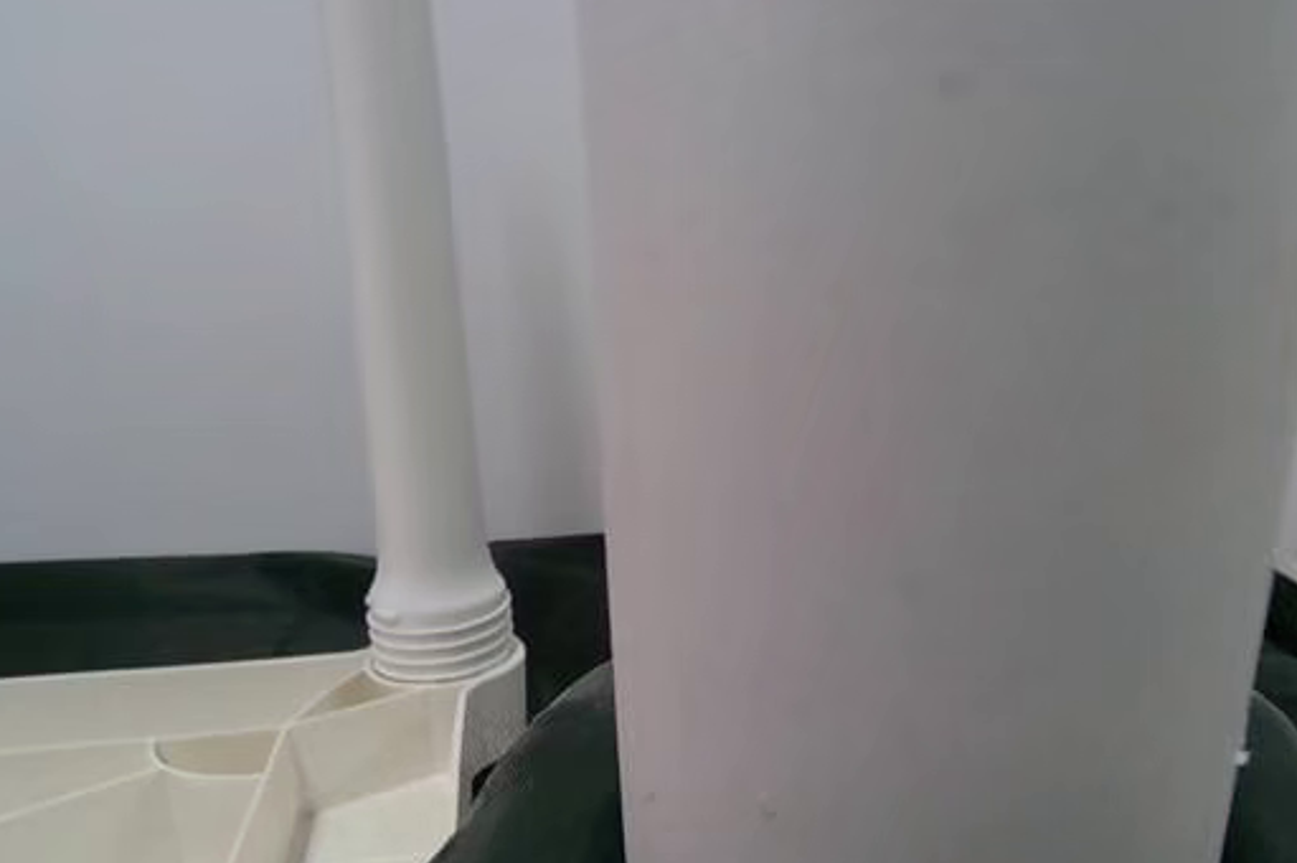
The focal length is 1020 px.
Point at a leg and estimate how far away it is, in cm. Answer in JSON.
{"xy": [942, 486], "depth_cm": 5.1}
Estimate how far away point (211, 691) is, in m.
0.39
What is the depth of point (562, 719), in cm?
7.3
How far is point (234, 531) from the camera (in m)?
0.45
